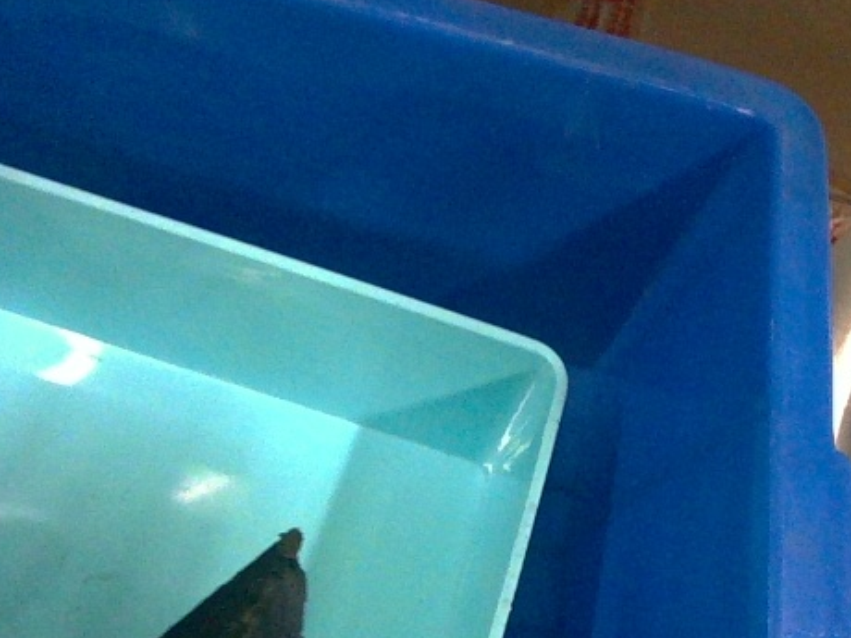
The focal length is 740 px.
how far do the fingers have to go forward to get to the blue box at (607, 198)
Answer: 0.170 metres
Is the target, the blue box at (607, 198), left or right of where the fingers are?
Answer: right
